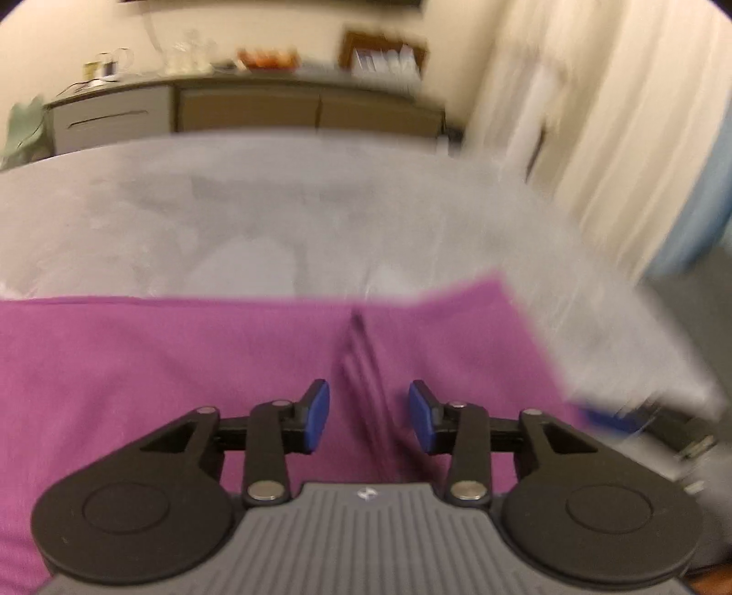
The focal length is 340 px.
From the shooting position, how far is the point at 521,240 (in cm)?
41.2

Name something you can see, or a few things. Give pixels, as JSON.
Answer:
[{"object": "cloth", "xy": [160, 366]}]

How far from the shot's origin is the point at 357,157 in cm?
47.8

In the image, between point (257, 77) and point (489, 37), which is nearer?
point (257, 77)

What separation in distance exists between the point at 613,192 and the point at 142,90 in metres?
2.080

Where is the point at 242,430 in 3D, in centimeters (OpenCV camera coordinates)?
(-3.6, 3.4, 8.9)

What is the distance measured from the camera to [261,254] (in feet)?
0.910

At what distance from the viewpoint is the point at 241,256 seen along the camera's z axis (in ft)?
0.886

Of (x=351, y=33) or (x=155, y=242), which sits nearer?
(x=155, y=242)

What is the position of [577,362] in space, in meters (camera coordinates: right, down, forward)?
(0.189, 0.045, 0.269)

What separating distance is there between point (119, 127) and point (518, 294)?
59.12 inches

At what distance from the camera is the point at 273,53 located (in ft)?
3.653

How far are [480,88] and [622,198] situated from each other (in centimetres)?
98.2

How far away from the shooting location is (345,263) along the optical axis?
29.2cm

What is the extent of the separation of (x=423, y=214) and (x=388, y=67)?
117.5 cm

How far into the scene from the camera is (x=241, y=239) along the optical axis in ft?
0.935

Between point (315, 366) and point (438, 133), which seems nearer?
point (315, 366)

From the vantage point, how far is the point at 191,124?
1070 millimetres
